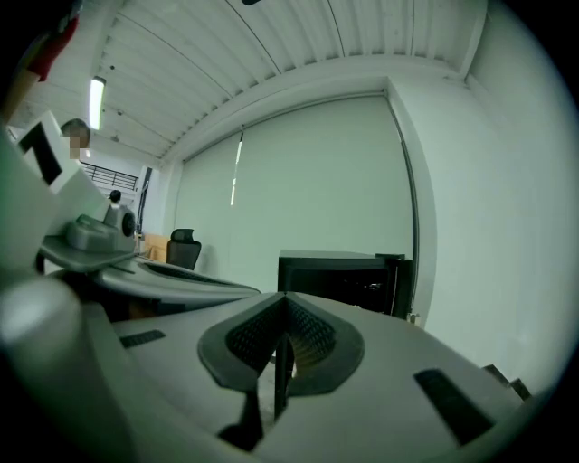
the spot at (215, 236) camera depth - 1.6 m
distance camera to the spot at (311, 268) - 0.4 m
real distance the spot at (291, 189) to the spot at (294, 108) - 1.1 m
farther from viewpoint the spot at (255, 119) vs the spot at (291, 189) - the spot at (255, 119)
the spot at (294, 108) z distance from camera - 1.3 m
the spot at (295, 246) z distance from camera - 1.2 m
